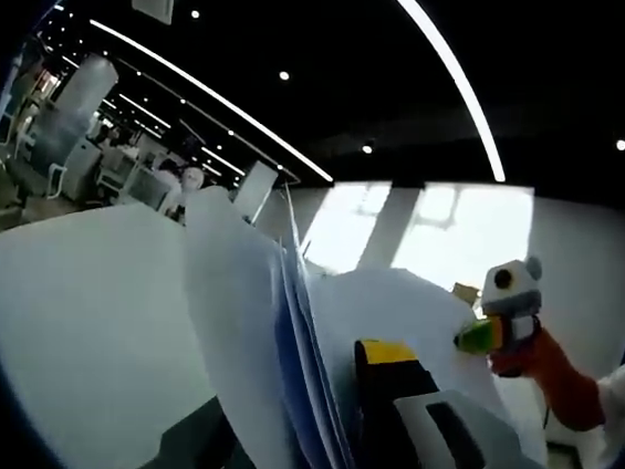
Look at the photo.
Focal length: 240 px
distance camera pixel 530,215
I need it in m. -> 1.802 meters, roughly.
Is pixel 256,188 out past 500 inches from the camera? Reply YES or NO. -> NO
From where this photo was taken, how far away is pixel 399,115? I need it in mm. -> It's 2518 millimeters away.
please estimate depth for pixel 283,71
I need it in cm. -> It's roughly 223.6 centimeters from the lens.
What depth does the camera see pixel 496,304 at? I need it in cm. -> 19.9 centimeters or so.
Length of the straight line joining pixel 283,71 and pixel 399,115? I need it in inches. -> I'd say 60.5 inches.
